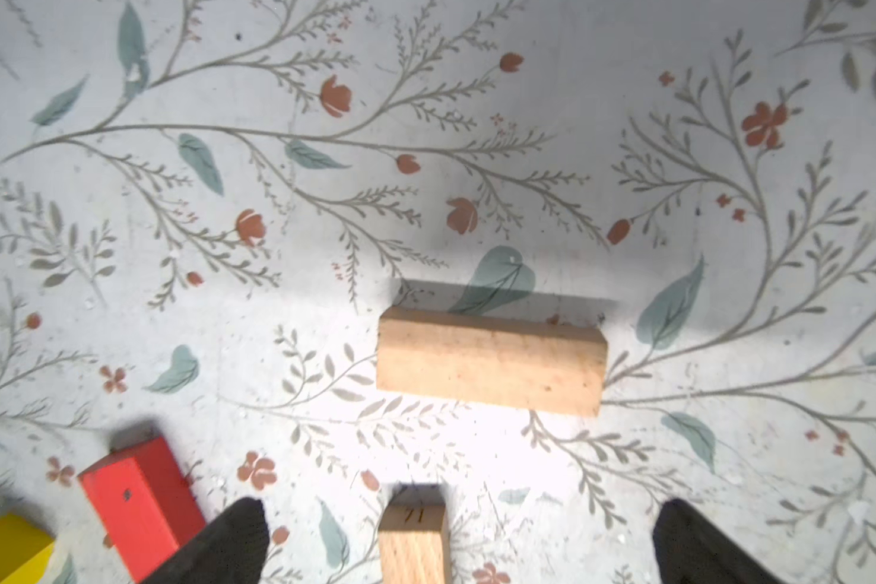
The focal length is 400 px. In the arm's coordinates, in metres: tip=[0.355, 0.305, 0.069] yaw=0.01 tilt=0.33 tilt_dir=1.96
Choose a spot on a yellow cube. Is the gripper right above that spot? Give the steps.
Yellow cube: at (1, 579)
Spot straight below the gripper: (476, 409)
Offset right in the picture ≈ -0.195 m
Offset up in the picture ≈ -0.071 m
Picture right, in the arm's axes = (cos(yaw), sin(yaw)) = (cos(0.01), sin(0.01)) = (1.000, 0.010)
Picture up, in the arm's axes = (-sin(yaw), cos(yaw)) = (-0.010, 1.000)
Move = offset right · picture right + offset up · picture up = -0.195 · (1.000, 0.010) + (-0.071) · (-0.010, 1.000) = (-0.194, -0.073) m
New position = tip + move = (0.355, 0.305) + (-0.194, -0.073) = (0.161, 0.232) m
Length of the move = √((-0.194)² + (-0.073)²) = 0.207 m
Lined up (within 0.02 m)? 0.207 ≥ 0.02, so no
